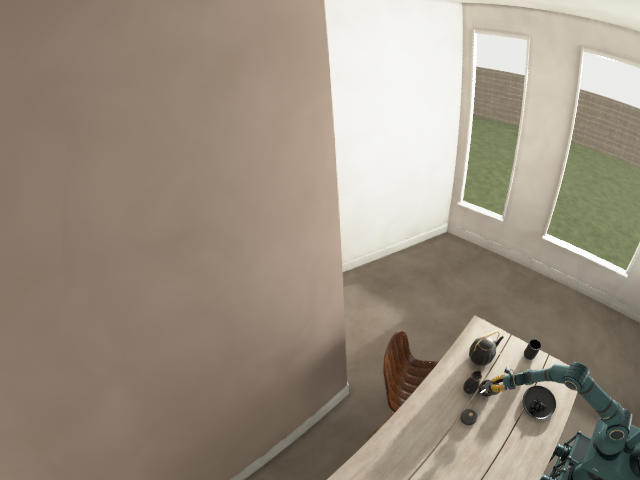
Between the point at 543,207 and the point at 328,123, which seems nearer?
the point at 328,123

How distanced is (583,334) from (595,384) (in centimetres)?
210.4

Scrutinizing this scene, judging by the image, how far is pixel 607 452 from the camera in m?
0.81

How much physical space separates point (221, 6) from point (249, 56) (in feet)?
0.58

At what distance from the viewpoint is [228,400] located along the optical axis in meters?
1.37

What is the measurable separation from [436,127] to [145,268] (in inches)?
119.02

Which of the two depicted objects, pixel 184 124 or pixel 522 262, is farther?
pixel 522 262

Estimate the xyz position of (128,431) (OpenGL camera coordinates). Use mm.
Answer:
(-770, -770, -1006)

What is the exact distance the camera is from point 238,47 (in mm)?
810

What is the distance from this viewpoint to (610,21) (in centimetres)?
142.9

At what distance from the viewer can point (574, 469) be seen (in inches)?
43.42

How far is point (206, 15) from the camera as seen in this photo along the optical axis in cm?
70.1

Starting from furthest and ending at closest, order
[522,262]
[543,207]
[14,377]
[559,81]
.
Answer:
[522,262]
[543,207]
[559,81]
[14,377]

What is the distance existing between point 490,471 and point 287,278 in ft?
4.32

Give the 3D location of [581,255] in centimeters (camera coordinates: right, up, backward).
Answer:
(267.5, -15.9, -261.2)

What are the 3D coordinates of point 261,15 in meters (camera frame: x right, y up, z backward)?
(-0.174, 0.667, -0.807)

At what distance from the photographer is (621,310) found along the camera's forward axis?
95.25 inches

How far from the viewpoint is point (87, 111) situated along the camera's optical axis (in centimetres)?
60.3

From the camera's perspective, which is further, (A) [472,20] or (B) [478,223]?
(B) [478,223]

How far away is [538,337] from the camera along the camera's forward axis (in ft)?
8.07

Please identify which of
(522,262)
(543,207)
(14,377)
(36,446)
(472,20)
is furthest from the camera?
(522,262)

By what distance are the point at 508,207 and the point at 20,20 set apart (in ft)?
12.70

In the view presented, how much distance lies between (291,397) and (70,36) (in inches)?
75.61
